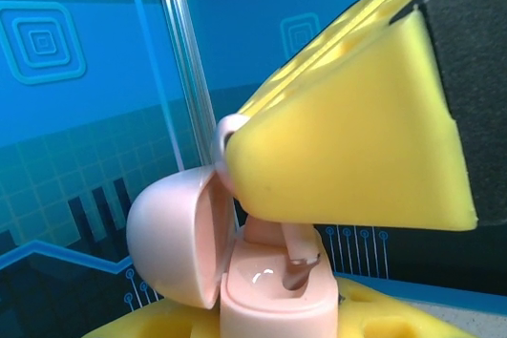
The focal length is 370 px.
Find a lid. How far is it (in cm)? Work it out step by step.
Pixel: (180, 221)
Endpoints: (180, 172), (180, 302)
Span in the image = 302 − 172 = 130 px
Physical span ≈ 2.4 cm
Depth = focal length × physical span ÷ span in the image = 370 × 2.4 ÷ 130 = 6.8 cm
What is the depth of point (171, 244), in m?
0.06
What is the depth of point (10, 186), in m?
0.51
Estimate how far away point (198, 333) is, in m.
0.07
